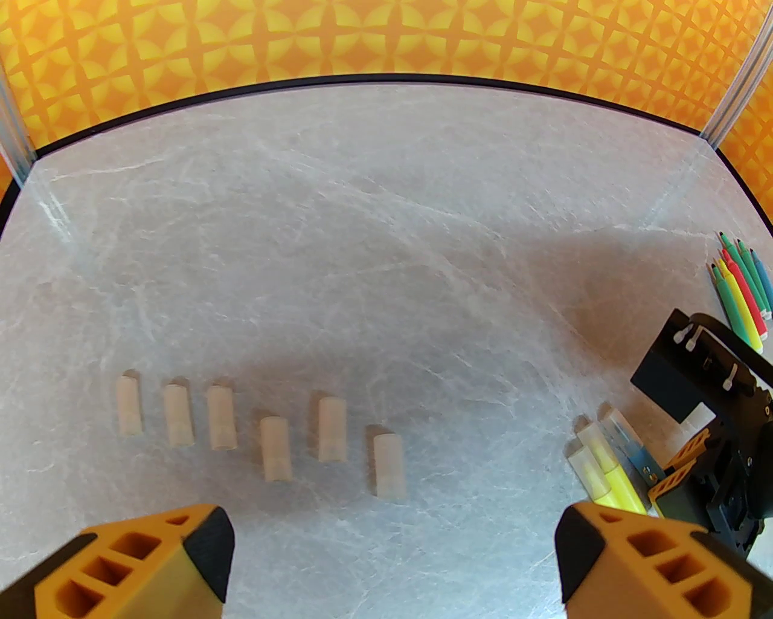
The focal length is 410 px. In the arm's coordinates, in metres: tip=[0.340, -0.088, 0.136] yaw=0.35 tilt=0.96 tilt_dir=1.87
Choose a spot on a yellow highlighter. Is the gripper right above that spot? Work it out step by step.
Yellow highlighter: at (592, 437)
Going straight down, the gripper lands at: (347, 518)
Offset right in the picture ≈ 0.156 m
Offset up in the picture ≈ 0.040 m
Picture right, in the arm's axes = (cos(yaw), sin(yaw)) = (cos(0.35), sin(0.35)) = (0.939, 0.343)
Picture up, in the arm's axes = (-sin(yaw), cos(yaw)) = (-0.343, 0.939)
Move = offset right · picture right + offset up · picture up = 0.156 · (0.939, 0.343) + 0.040 · (-0.343, 0.939) = (0.133, 0.091) m
Goal = tip + move = (0.340, -0.088) + (0.133, 0.091) = (0.473, 0.003) m
Distance to move = √(0.133² + 0.091²) = 0.161 m
Lined up (within 0.02 m)? 0.161 ≥ 0.02, so no
